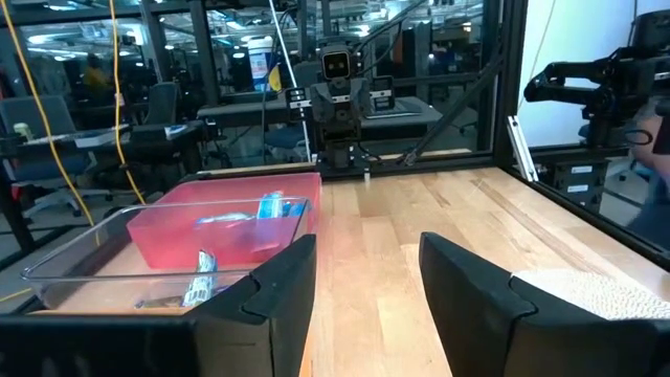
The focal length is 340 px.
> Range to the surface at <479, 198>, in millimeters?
It's roughly 621mm from the lens.
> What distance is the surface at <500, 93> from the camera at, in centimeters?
74.9cm or so.
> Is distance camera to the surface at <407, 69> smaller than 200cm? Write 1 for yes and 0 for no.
0
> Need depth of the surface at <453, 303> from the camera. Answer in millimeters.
Roughly 82mm from the viewpoint.
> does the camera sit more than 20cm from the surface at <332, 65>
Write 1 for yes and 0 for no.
1
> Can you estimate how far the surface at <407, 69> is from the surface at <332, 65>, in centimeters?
The distance is about 290.3cm.
